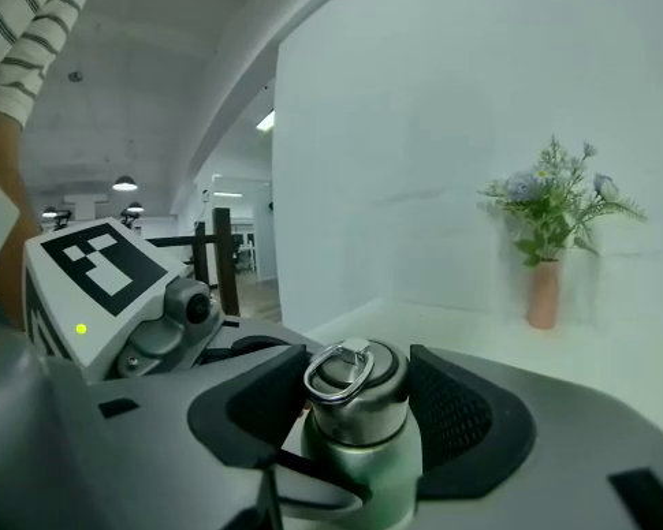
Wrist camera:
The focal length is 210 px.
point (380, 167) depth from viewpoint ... 53 cm
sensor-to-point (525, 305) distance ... 32 cm
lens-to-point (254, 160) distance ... 395 cm
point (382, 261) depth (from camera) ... 57 cm
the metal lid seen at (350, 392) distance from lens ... 9 cm
